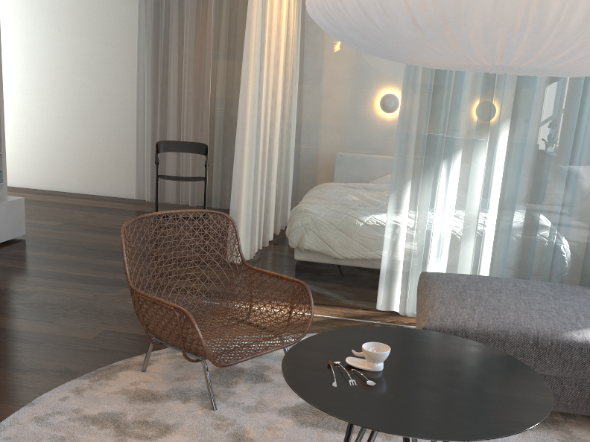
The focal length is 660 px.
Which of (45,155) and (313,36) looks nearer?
(313,36)

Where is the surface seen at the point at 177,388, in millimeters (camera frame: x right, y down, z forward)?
(-515, 738, 2874)

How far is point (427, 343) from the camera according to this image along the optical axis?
232 cm

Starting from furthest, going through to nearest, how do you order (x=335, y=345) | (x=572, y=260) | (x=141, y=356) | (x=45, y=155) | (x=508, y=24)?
(x=45, y=155)
(x=572, y=260)
(x=141, y=356)
(x=335, y=345)
(x=508, y=24)

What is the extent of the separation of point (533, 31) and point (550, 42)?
0.08m

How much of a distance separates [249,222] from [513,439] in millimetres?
2004

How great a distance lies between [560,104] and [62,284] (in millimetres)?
3193

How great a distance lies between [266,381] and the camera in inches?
118

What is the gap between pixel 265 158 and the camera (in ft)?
12.8

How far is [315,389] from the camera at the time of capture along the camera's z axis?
1888mm

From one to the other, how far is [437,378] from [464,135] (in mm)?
1963

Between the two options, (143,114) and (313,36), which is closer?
(313,36)

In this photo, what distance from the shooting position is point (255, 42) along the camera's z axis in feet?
12.4

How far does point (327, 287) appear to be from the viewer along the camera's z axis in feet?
13.0

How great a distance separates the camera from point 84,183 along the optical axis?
772 centimetres

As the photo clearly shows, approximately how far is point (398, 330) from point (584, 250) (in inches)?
68.7

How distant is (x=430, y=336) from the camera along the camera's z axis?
2.39 m

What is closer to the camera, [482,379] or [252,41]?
[482,379]

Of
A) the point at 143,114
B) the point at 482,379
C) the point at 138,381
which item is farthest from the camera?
the point at 143,114

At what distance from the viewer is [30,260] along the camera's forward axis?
4.81m

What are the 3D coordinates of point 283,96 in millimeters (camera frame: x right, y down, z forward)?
(-64, -706, 3806)

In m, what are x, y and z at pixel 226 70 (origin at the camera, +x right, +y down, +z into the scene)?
(-0.39, -0.86, 3.84)

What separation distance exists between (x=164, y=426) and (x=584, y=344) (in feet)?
5.64
